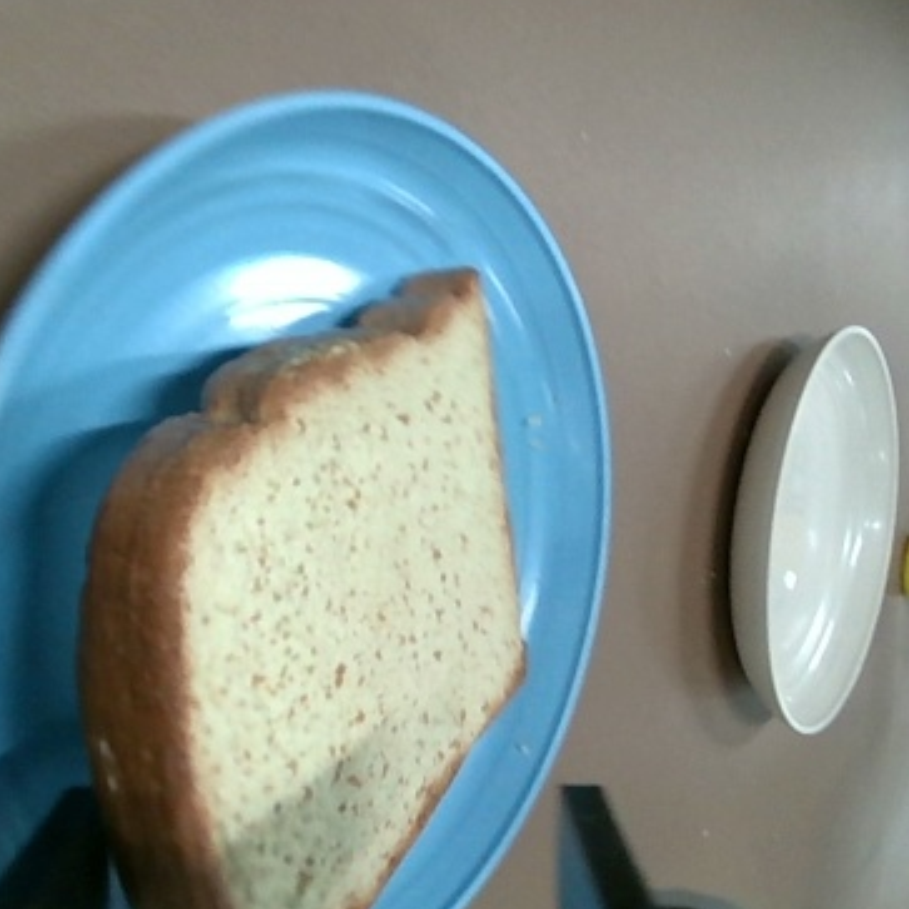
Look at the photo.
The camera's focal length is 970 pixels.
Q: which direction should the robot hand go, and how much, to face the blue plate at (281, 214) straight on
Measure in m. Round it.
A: To center the blue plate on the tool axis, the gripper moves 0.01 m to the left and 0.11 m up.
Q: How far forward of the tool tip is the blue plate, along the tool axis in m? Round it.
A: Looking down the gripper's axis, the fingertips are behind the blue plate by 0.05 m.
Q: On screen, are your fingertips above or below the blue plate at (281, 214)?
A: The fingertips appear below the blue plate at (281, 214) in the photo.
